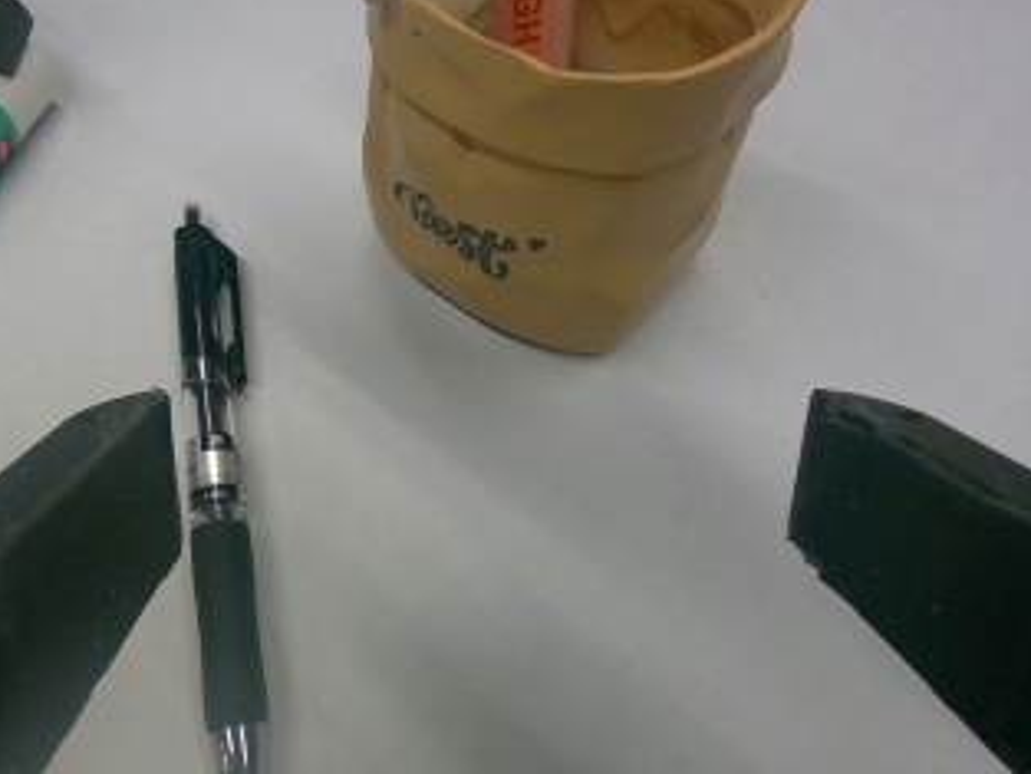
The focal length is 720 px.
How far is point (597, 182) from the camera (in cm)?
12.3
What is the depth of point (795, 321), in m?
0.171
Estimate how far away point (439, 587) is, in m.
0.143
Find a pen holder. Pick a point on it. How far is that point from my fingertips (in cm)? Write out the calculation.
Where the fingertips would meet: at (473, 419), depth ~ 11.2 cm
Pen holder: at (548, 172), depth ~ 12.4 cm
Ahead = object depth - fingertip depth = 12.4 - 11.2 = 1.2 cm
Right of the fingertips ~ 1.4 cm
Down from the fingertips ~ -4.2 cm
Total distance = sqrt(ahead**2 + right**2 + down**2) = sqrt(1.2**2 + 1.4**2 + (-4.2)**2) = 4.6 cm
